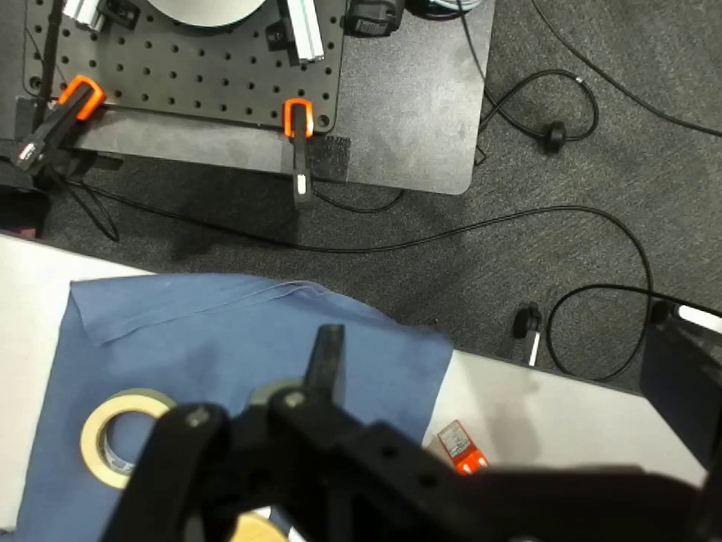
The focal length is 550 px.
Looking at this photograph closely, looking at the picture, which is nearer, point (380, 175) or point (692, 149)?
point (380, 175)

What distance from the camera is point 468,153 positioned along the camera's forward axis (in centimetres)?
61.0

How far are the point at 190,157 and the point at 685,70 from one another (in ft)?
4.370

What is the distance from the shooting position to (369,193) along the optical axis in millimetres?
1383

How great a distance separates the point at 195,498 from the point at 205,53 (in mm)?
546

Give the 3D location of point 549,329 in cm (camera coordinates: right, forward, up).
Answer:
(49.8, 143.5, -15.4)

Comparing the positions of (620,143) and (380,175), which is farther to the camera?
(620,143)

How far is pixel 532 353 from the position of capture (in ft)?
4.500

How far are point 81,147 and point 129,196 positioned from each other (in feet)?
2.777

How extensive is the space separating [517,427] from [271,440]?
0.643 meters

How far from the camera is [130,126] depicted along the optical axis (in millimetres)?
576

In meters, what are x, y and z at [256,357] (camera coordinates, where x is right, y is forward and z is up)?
(-0.124, 0.666, -0.104)

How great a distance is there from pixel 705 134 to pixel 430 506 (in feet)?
5.388

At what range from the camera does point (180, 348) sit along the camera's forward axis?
0.658 metres

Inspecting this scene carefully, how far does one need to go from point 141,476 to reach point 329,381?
4.5cm

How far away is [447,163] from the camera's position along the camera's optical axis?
0.610 metres

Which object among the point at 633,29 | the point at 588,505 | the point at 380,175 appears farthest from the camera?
the point at 633,29

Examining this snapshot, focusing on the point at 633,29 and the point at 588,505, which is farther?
the point at 633,29

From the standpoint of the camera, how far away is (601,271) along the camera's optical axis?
4.688 ft

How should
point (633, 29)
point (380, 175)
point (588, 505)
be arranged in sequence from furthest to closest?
1. point (633, 29)
2. point (380, 175)
3. point (588, 505)

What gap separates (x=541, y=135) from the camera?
1.380m

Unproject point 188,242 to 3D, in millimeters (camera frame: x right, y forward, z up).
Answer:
(-428, 1395, 72)

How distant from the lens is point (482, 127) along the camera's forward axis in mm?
1372
